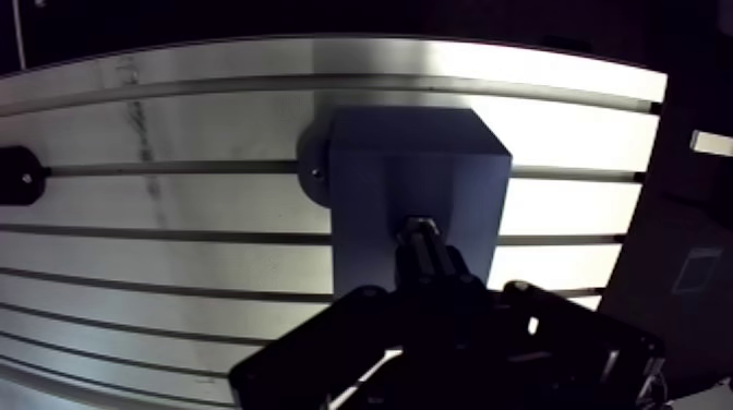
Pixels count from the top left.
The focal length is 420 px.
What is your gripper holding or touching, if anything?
The gripper appears to be holding a small metal piece with a hexagonal end.

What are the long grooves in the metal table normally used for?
Clamping fixtures or workpieces in place

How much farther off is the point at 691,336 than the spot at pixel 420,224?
About 1519mm

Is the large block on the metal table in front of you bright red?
No, the large block is blue-grey.

